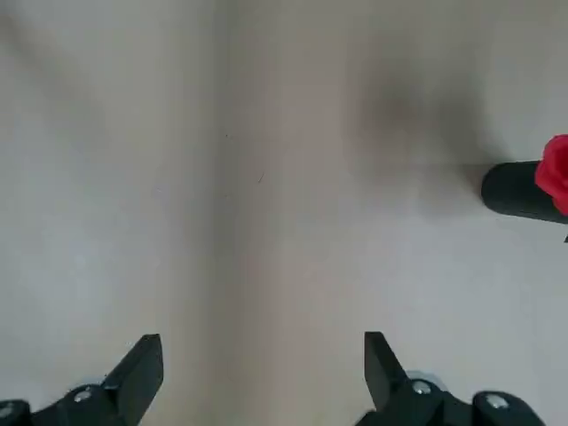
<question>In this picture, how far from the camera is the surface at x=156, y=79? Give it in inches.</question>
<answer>24.1</answer>
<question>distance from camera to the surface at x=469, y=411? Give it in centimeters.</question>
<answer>9.3</answer>
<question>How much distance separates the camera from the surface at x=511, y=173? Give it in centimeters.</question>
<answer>54.9</answer>
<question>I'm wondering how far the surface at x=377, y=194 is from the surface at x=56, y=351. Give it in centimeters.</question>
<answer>68.8</answer>
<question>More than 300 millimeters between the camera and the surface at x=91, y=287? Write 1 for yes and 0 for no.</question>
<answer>1</answer>
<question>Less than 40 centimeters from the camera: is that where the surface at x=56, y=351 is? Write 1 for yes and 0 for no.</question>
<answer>0</answer>
